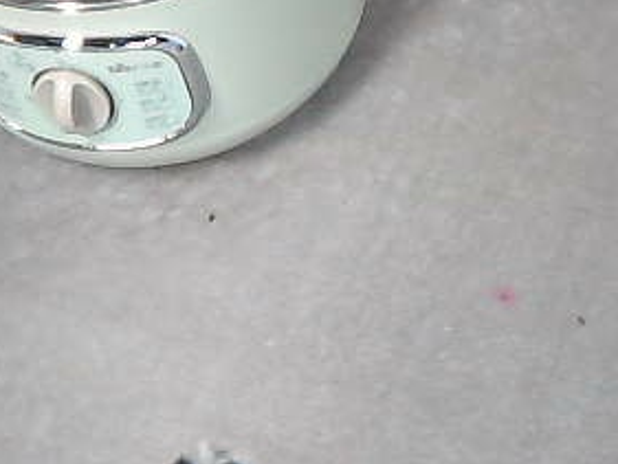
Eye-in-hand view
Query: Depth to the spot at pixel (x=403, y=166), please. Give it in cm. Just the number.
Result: 54.4
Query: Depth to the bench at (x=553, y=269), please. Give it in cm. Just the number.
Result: 50.3
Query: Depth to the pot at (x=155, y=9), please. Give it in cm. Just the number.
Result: 44.1
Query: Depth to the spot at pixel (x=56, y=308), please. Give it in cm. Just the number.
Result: 50.9
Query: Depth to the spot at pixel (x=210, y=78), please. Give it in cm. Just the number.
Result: 48.0
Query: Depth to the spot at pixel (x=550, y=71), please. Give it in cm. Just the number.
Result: 57.0
